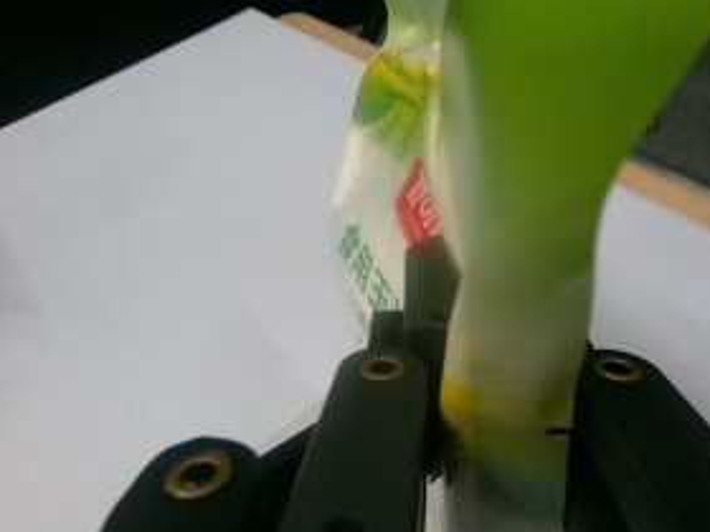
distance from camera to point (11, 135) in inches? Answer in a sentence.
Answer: Along the camera's viewing axis, point (11, 135) is 22.3 inches out.
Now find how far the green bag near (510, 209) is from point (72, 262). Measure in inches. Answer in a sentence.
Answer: distance from point (72, 262) to the green bag near (510, 209) is roughly 16.6 inches
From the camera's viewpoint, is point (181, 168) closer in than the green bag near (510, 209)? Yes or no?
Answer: no
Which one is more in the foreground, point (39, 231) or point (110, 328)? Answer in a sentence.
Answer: Depth-wise, of point (39, 231) and point (110, 328), the nearer is point (110, 328).
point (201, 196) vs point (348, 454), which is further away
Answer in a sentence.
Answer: Ranking point (201, 196) and point (348, 454) by depth, the farther comes out as point (201, 196).
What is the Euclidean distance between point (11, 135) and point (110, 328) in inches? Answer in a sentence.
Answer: The actual distance between point (11, 135) and point (110, 328) is close to 12.5 inches.
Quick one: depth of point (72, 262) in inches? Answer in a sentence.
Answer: From the lens, point (72, 262) is about 16.3 inches away.
